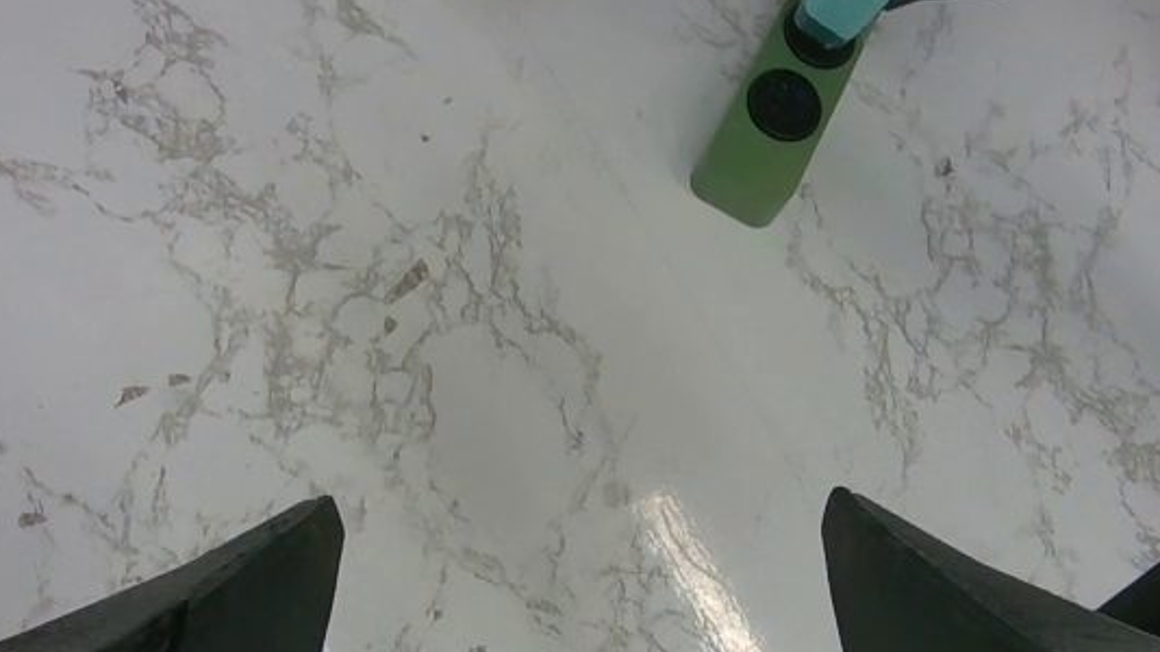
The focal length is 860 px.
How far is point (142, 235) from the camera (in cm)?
37.1
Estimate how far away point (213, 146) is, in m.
0.383
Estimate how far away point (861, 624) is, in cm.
12.8
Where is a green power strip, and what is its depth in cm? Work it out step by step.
Position in the image: (752, 168)
Edges: (756, 58), (837, 101)
Span in pixels = sqrt((837 - 756)^2 + (101 - 58)^2) = 92 px
True span ≈ 4.4 cm
Depth = focal length * true span / span in pixels = 860 * 4.4 / 92 = 41.1 cm
